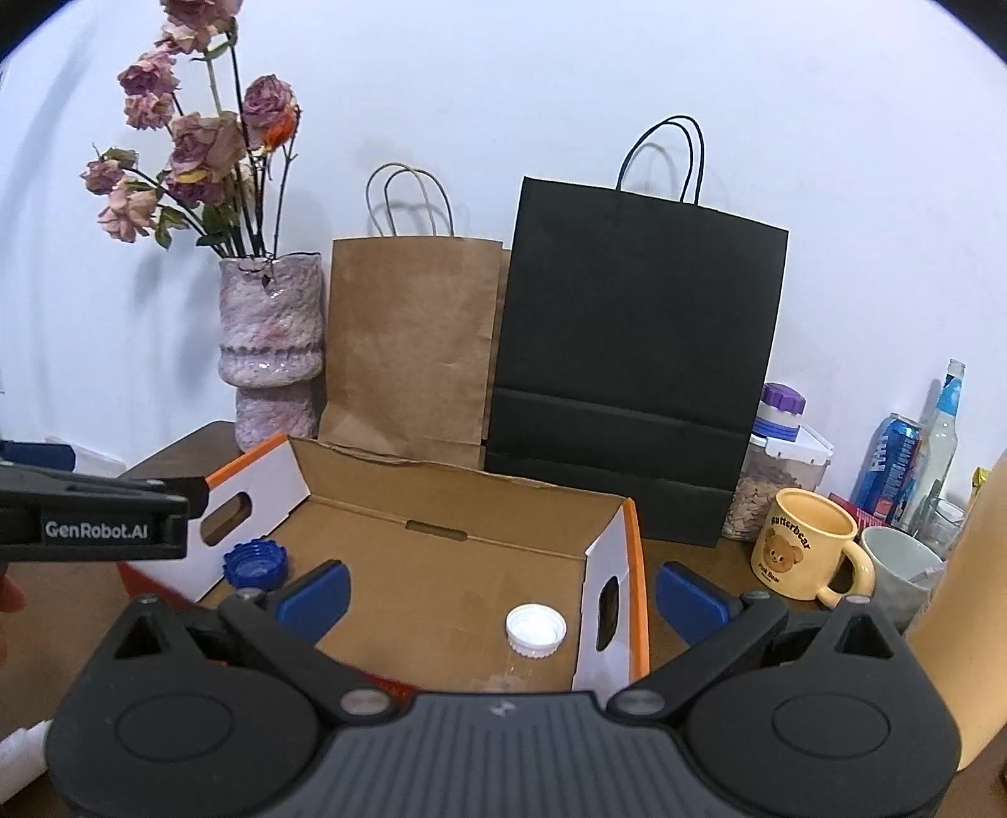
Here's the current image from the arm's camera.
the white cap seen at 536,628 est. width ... 41 millimeters
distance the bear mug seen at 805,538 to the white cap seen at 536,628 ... 260 millimeters
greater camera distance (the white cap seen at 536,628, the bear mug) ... The bear mug
